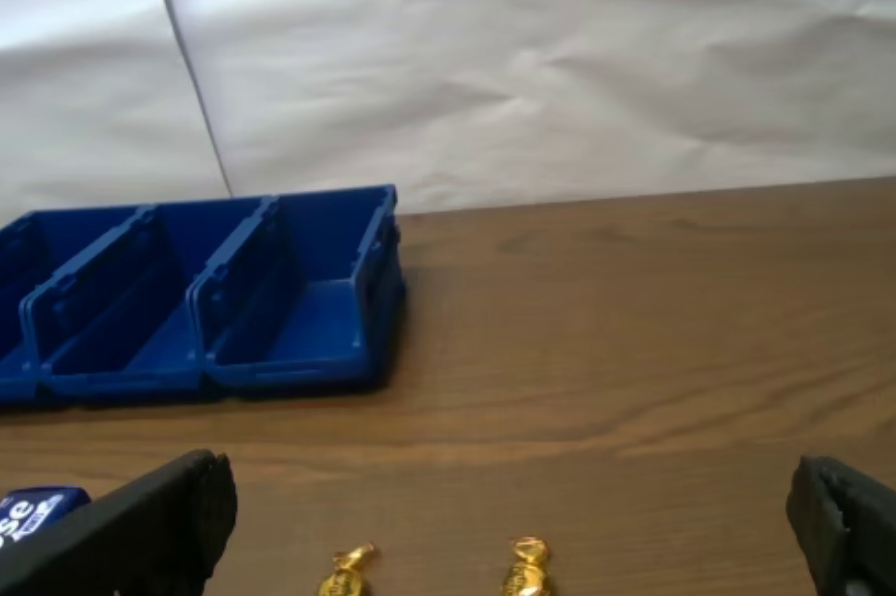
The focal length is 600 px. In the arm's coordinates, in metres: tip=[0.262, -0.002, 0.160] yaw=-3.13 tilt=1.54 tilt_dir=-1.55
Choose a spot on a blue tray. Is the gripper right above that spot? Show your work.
Blue tray: pixel (105, 293)
Going straight down, the gripper lands: below the image
Gap right in the image ~ -0.295 m
Gap up in the image ~ 0.266 m
Image right, in the arm's axes = (cos(yaw), sin(yaw)) = (cos(-3.13), sin(-3.13)) = (-1.000, -0.012)
Image up, in the arm's axes = (-sin(yaw), cos(yaw)) = (0.012, -1.000)
Move = gap right * image right + gap up * image up = -0.295 * (-1.000, -0.012) + 0.266 * (0.012, -1.000) = (0.298, -0.262) m
New position = tip + move = (0.262, -0.002) + (0.298, -0.262) = (0.560, -0.264) m
Length of the move = sqrt(0.298**2 + (-0.262)**2) = 0.397 m
Lined up (within 0.02 m)? 0.397 >= 0.02, so no
